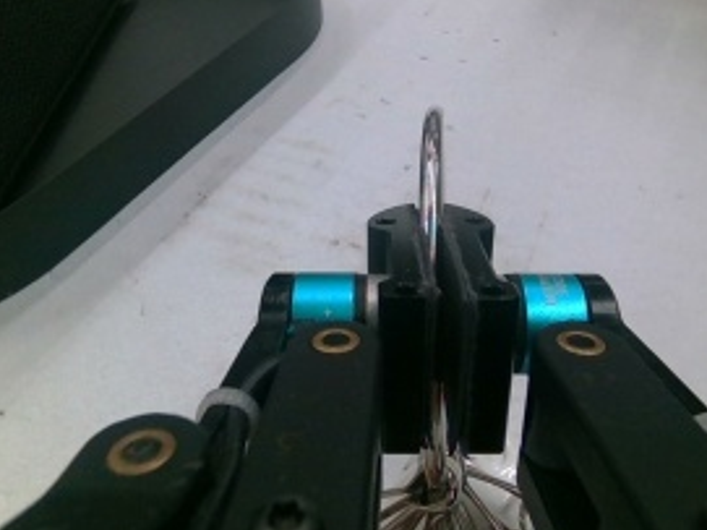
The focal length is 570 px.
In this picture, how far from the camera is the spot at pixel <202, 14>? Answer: 30.4 centimetres
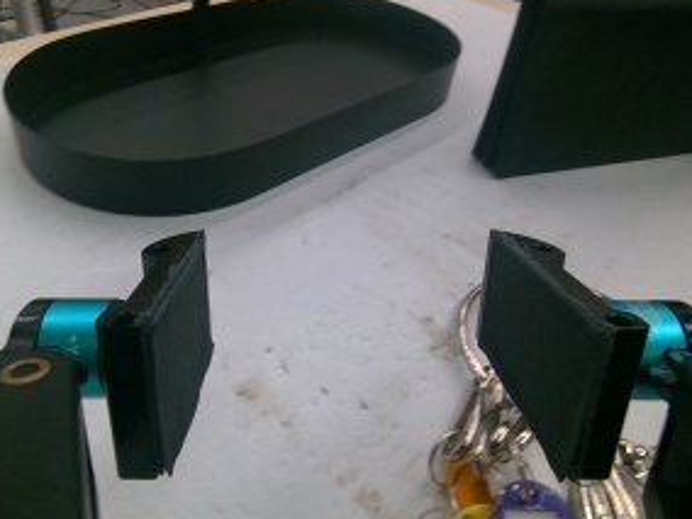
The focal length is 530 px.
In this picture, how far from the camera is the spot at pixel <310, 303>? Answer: 20.9 centimetres
